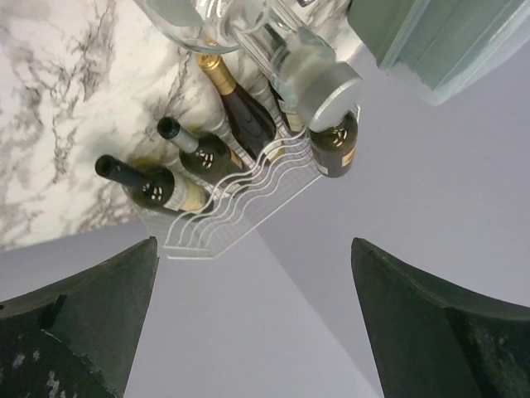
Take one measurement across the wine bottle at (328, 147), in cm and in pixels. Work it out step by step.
True size ≈ 6.7 cm
Endpoints: (312, 151), (355, 142)
Size in the image = √((355 - 312)² + (151 - 142)²) = 44 px
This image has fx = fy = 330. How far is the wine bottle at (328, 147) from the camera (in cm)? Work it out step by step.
Depth = focal length × true size / size in the image = 330 × 6.7 / 44 = 50.2 cm
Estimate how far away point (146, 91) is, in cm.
40.5
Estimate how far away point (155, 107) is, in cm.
43.7
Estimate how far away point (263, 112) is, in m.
0.523
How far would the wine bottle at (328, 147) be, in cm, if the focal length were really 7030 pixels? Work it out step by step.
Depth = focal length × true size / size in the image = 7030 × 6.7 / 44 = 1070.5 cm
